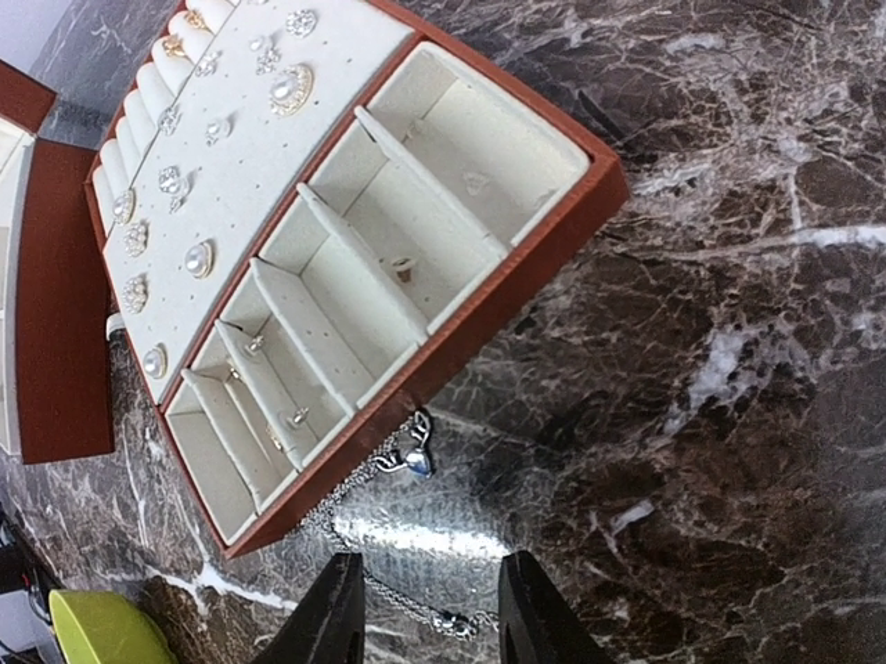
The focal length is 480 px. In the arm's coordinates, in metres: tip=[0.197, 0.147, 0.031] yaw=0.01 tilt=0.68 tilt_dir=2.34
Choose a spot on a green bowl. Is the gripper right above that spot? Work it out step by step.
Green bowl: pixel (100, 625)
Spot straight below the gripper: (478, 536)
Error right in the picture ~ -0.187 m
Error up in the picture ~ -0.095 m
Picture right, in the arm's axes = (cos(yaw), sin(yaw)) = (cos(0.01), sin(0.01)) = (1.000, 0.010)
Picture up, in the arm's axes = (-sin(yaw), cos(yaw)) = (-0.010, 1.000)
Move = error right * picture right + error up * picture up = -0.187 * (1.000, 0.010) + (-0.095) * (-0.010, 1.000) = (-0.186, -0.097) m
Target = tip + move = (0.197, 0.147) + (-0.186, -0.097) = (0.011, 0.050) m
Distance to move = sqrt((-0.186)**2 + (-0.097)**2) = 0.210 m
Lined up (within 0.02 m)? 0.210 >= 0.02, so no
